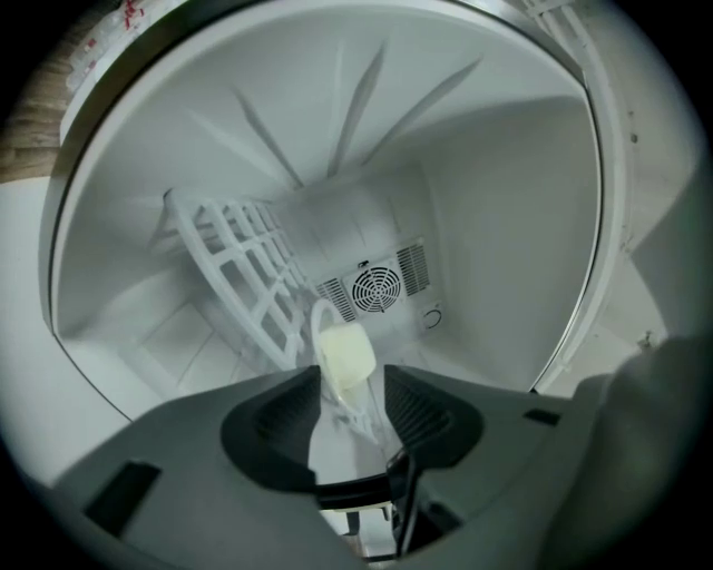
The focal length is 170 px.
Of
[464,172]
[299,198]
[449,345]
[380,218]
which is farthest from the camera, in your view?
[449,345]

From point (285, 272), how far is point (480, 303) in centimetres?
27.1

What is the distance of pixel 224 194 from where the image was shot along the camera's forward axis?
7.9 cm

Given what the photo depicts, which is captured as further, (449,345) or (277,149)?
(449,345)

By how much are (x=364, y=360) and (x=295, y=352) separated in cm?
7.0

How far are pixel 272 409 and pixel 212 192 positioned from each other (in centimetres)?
10.8

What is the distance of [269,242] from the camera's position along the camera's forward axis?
14.1 cm

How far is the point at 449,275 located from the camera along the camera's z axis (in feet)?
0.91

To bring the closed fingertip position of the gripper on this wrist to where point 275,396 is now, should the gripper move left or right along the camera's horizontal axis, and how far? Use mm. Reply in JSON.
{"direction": "left", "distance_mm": 39}

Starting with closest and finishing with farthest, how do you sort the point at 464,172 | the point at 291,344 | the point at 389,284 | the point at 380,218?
the point at 291,344
the point at 464,172
the point at 380,218
the point at 389,284

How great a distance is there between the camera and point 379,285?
265mm

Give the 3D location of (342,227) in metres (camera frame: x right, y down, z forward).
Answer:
(-0.018, -0.078, 0.226)

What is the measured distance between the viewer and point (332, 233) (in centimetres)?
22.7

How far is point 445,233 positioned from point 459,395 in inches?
9.78

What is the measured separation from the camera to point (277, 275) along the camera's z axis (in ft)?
0.43

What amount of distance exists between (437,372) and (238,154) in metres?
0.38

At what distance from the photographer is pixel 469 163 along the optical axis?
13.8cm

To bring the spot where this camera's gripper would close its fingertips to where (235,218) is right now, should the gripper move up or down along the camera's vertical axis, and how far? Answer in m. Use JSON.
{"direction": "up", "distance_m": 0.099}

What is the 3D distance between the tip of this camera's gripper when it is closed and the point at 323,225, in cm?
18.0

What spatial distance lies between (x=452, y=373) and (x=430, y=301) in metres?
0.14

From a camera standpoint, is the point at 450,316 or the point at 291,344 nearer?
the point at 291,344

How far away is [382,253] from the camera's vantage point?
253 millimetres

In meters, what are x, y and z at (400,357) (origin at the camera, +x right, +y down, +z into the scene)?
(0.094, 0.157, 0.333)

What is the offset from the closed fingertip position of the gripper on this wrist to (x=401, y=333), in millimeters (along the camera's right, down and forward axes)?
(85, 48, 220)

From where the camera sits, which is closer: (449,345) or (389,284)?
(389,284)

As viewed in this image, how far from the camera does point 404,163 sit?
202 millimetres

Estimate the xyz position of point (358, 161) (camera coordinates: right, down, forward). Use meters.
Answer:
(0.002, -0.125, 0.150)
